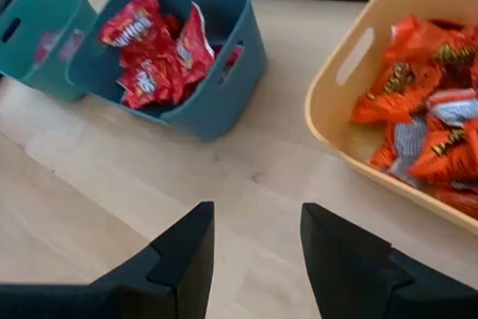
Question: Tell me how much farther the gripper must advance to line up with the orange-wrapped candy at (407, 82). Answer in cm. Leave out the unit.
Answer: 15.6

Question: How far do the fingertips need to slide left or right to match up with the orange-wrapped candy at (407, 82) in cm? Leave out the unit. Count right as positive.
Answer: 11.9

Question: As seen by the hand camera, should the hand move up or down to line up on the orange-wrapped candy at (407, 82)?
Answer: up

